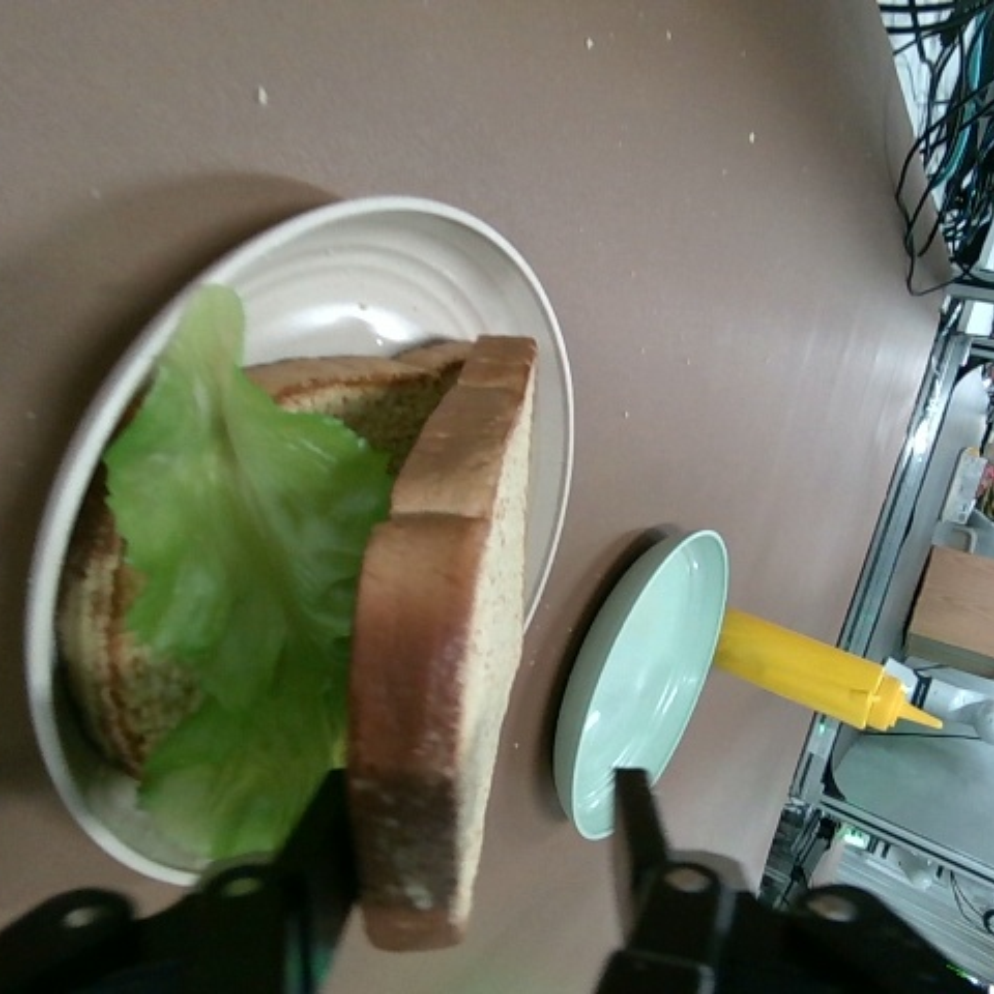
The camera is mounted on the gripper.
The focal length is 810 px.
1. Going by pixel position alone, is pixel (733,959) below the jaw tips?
Yes.
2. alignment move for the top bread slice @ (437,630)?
Left 0.5 cm, up 4.7 cm.
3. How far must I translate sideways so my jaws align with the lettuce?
Left 5.4 cm.
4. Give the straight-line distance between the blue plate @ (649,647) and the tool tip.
37.5 cm.
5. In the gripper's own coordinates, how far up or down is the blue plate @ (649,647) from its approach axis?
Down 6.2 cm.
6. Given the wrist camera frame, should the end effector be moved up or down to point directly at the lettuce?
Up.
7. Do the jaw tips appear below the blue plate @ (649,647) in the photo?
Yes.
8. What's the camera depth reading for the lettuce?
17.9 cm.
